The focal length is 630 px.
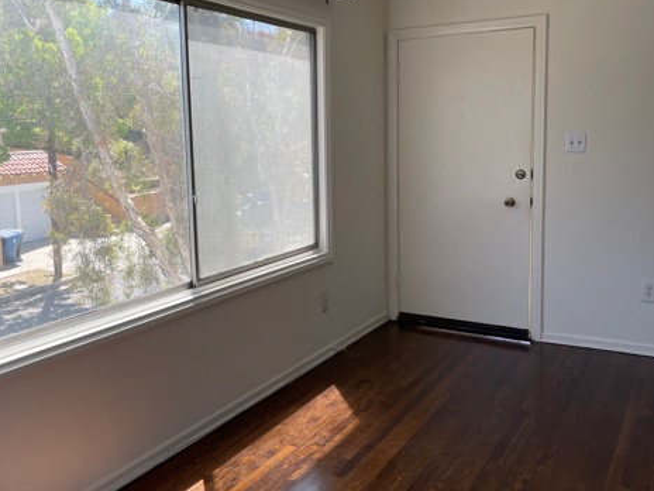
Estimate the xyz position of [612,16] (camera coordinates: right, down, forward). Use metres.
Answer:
(1.63, -1.31, 3.66)

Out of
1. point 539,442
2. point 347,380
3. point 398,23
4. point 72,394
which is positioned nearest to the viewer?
point 72,394

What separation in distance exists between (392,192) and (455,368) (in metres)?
1.32

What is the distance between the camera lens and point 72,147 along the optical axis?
220 centimetres

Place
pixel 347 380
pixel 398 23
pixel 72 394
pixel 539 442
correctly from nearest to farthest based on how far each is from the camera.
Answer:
pixel 72 394, pixel 539 442, pixel 347 380, pixel 398 23

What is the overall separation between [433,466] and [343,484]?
0.39m

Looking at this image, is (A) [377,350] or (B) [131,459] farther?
(A) [377,350]

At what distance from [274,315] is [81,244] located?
124 centimetres

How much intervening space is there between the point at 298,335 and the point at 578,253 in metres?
1.80

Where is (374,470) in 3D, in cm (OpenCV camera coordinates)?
(18, 89, 259)

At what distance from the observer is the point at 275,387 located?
3.31m

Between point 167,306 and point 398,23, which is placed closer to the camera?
point 167,306

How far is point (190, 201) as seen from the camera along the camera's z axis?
2.74 m

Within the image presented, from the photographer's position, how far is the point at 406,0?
4.16m

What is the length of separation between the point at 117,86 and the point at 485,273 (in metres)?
2.75

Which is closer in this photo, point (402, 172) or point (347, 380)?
point (347, 380)

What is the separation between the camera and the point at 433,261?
4384 millimetres

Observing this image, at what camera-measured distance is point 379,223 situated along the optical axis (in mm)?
4373

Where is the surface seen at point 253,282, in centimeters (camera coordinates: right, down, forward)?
(-36, 18, 305)

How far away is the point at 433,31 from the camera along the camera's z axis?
4105mm

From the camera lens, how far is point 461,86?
409 cm

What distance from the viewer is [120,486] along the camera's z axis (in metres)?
2.40

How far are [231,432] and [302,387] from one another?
23.6 inches
